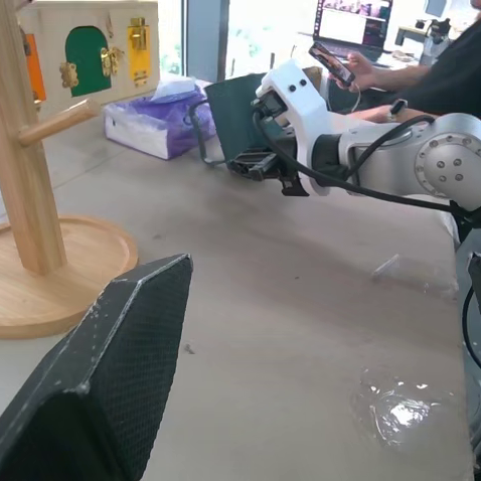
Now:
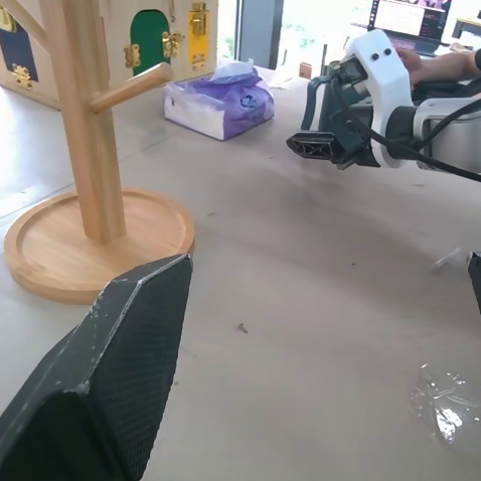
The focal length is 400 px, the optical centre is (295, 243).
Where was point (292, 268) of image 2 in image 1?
[237, 285]
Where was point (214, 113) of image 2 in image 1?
[157, 132]
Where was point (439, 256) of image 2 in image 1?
[380, 263]
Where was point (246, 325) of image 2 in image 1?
[193, 347]
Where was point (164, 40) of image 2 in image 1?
[103, 56]
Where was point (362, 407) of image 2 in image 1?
[307, 417]
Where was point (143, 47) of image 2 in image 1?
[80, 66]
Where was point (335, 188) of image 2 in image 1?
[280, 202]
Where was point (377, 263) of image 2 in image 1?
[321, 274]
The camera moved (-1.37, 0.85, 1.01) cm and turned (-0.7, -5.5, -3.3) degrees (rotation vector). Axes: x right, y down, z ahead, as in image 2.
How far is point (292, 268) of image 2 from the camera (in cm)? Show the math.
Same point in image 1: (237, 285)
Lens distortion: small
Without the rotation = (237, 285) rotated by (0.7, 5.5, 3.3) degrees = (274, 277)
Parallax in x = 274 - 292 = -18 px
Pixels from centre = 274 - 295 = -21 px
Depth = (focal length · move right - pixels from centre · move ahead) / parallax = (400 · (-1.37) - (-21) · 1.01) / (-18) = (-548 - (-21.21)) / (-18) = -526.79 / (-18) = 29.3 cm
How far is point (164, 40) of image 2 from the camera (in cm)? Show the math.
Same point in image 1: (103, 56)
Lens distortion: small
Without the rotation = (103, 56) rotated by (0.7, 5.5, 3.3) degrees = (158, 48)
Parallax in y = 48 - 40 = 8 px, too small to triangulate
Depth ≈ 51.6 cm
